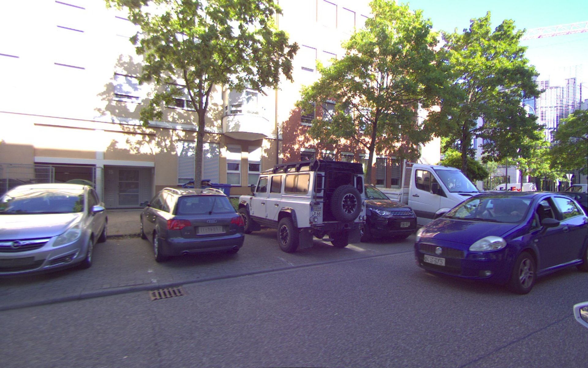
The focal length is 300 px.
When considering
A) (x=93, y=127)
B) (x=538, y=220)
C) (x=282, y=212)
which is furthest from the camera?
(x=93, y=127)

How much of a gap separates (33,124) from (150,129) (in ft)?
15.7

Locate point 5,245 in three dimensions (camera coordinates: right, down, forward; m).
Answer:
(-4.33, 0.85, 4.49)

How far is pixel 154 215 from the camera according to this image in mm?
5388

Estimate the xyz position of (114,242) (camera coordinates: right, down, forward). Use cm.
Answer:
(-461, 137, 767)

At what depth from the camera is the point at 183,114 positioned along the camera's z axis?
16731mm

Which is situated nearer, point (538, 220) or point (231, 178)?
point (538, 220)

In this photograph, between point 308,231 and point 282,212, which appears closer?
point 308,231

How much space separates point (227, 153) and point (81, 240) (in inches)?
522

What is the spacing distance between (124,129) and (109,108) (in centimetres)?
114

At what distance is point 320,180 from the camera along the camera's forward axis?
6523mm

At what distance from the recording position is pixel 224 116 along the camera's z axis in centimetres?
1713

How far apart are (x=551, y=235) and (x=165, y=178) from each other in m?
16.0

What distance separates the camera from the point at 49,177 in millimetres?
12647

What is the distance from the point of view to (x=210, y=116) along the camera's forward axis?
57.4ft

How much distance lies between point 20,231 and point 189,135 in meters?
12.8

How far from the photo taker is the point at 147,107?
12674mm

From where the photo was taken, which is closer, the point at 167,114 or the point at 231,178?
the point at 167,114

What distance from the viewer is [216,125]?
17.7 meters

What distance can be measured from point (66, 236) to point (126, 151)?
11.7 m

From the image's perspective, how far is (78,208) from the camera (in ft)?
22.5

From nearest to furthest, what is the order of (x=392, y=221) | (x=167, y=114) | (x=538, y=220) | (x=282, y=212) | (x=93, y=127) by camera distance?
(x=538, y=220) < (x=282, y=212) < (x=392, y=221) < (x=93, y=127) < (x=167, y=114)

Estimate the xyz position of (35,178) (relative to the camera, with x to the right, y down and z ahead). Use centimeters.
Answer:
(-1235, -37, 1426)
